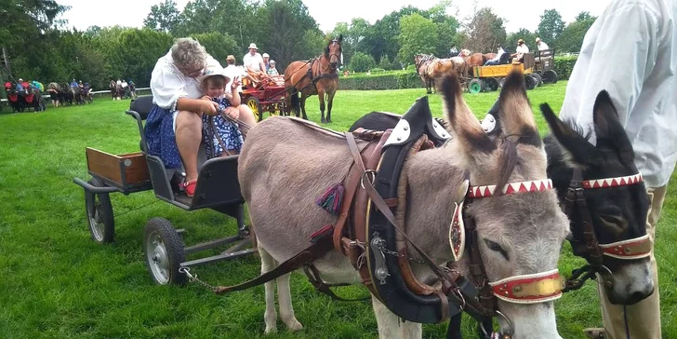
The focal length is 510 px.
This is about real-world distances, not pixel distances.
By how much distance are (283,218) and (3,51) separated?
37.6 m

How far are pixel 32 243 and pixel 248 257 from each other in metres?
2.83

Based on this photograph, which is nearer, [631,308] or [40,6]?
[631,308]

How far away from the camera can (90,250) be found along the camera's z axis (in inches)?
228

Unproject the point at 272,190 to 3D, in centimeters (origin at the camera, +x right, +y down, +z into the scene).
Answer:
(-41, 13, 312)

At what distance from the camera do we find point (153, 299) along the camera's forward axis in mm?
4430

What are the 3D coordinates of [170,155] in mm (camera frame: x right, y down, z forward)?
(-1598, -128, 4816)

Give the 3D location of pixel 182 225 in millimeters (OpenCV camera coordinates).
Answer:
(-2005, 724, 6512)

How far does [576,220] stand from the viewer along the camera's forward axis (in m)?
2.38

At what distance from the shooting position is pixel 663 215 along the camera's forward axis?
5938 millimetres

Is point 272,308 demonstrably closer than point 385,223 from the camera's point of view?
No

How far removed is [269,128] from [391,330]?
1.65 m

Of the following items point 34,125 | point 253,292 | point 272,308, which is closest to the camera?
point 272,308

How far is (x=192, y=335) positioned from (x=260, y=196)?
144 cm

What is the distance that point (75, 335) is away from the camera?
3.96 metres

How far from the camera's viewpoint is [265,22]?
7600cm

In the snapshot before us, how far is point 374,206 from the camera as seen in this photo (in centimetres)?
218

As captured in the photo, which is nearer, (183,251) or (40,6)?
(183,251)

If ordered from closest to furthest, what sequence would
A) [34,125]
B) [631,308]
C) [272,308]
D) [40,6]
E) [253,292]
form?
[631,308] < [272,308] < [253,292] < [34,125] < [40,6]

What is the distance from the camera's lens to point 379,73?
50656mm

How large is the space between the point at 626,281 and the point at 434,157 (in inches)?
43.7

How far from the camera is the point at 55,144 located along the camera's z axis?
14.2 m

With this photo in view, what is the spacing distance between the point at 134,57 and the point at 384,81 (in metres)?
30.0
